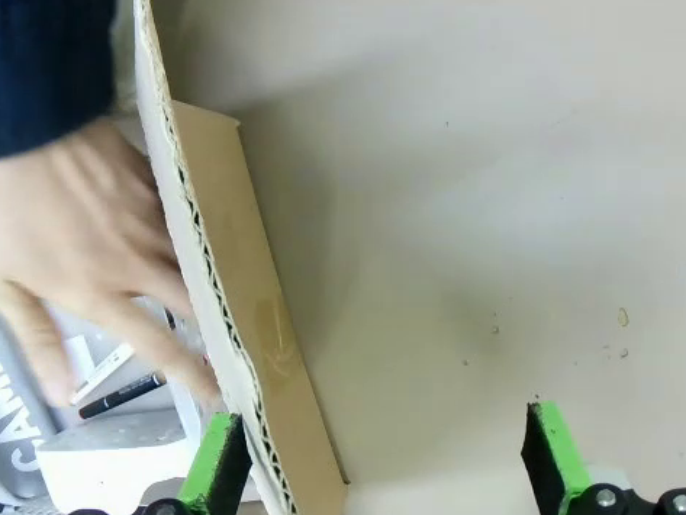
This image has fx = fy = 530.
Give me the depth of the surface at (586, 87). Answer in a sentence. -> That's 265 mm.
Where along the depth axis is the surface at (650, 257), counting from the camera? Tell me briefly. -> Roughly 266 mm from the viewpoint.
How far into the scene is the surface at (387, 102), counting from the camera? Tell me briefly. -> Maybe 291 mm.
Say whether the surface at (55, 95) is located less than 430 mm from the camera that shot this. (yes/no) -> Yes.
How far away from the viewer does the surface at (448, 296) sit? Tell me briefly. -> 294 mm.
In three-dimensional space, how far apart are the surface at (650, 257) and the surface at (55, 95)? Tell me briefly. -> Best guess: 312 mm.
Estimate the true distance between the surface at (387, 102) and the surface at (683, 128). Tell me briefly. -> Approximately 176 mm.
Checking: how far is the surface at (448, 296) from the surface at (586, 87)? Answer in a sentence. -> It comes to 145 mm.
